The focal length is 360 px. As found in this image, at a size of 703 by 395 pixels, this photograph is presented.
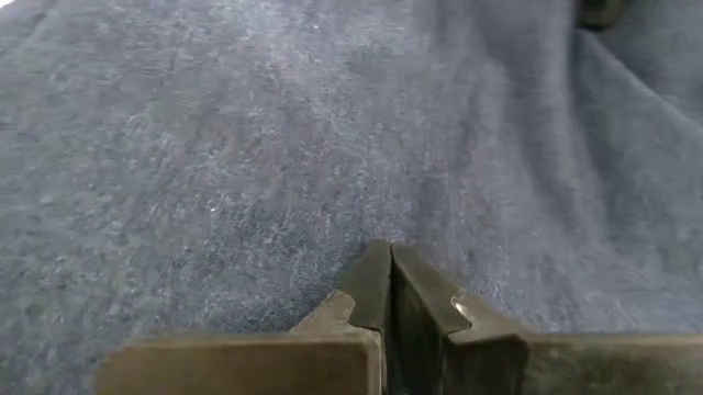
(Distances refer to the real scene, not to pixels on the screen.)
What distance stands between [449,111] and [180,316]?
10.5cm

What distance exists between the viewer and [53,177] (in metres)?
0.083

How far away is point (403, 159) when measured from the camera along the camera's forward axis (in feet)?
0.375

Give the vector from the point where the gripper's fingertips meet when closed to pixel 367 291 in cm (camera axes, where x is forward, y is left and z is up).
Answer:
(-3.5, 0.7, 0.0)

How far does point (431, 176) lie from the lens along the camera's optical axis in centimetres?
11.4

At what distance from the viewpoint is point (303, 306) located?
8.9 centimetres

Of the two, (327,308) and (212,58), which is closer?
(327,308)

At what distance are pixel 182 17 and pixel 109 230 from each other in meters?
0.069

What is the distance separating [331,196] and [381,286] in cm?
3.5

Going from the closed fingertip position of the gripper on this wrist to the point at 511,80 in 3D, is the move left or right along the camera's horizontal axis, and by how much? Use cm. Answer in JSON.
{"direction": "right", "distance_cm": 5.4}

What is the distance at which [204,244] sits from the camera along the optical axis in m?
0.087

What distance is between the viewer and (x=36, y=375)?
0.228 feet

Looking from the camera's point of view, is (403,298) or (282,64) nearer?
(403,298)

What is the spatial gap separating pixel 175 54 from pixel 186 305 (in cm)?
7.2

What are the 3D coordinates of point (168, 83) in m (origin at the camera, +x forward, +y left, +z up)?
(0.100, 0.053, 0.033)

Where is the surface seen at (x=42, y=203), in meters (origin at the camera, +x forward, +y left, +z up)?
(0.080, 0.071, -0.001)

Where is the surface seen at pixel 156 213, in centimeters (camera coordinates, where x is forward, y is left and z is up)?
(8.6, 4.8, -0.3)

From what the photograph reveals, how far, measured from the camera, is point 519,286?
0.351 ft

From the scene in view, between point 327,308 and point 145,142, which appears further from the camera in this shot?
point 145,142

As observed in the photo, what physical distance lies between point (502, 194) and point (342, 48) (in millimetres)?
75

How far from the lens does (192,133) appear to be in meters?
0.097

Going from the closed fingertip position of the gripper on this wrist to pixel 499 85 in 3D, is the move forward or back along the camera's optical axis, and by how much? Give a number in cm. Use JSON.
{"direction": "forward", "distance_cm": 3.2}

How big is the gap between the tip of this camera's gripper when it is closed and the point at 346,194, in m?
0.025

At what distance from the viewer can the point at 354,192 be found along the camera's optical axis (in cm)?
10.6

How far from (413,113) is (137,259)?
92 mm
